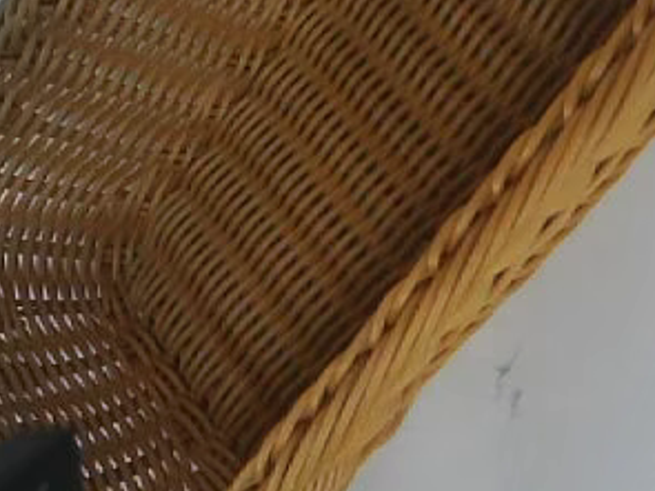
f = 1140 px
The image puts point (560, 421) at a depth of 32.1 centimeters.
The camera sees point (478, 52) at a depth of 34.3 centimeters.
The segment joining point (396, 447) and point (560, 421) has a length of 5.8 centimeters.
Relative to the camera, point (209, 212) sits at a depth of 40.5 centimeters.
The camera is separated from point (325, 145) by 37.8 centimeters.
